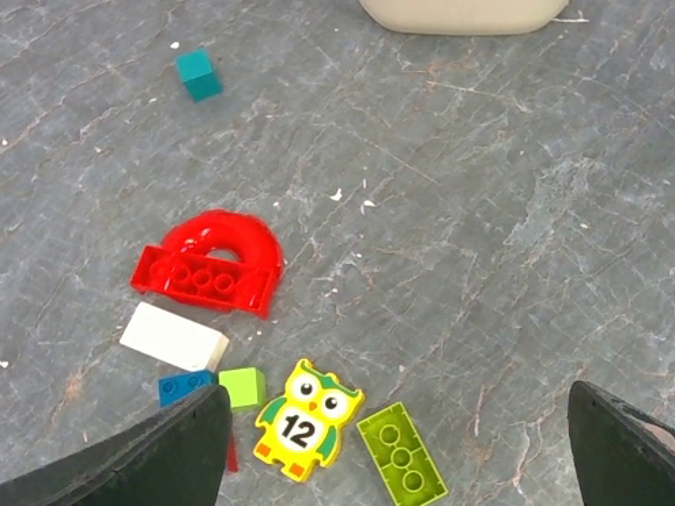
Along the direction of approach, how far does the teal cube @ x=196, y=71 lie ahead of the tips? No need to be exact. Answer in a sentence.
For the fingertips to be even with the teal cube @ x=196, y=71, the arm must advance 357 millimetres.
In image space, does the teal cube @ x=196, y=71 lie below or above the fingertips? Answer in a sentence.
The teal cube @ x=196, y=71 appears above the fingertips in the image.
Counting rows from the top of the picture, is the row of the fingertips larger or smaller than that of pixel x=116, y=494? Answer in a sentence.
The row number is smaller for the fingertips.
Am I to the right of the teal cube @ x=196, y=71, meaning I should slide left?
Yes
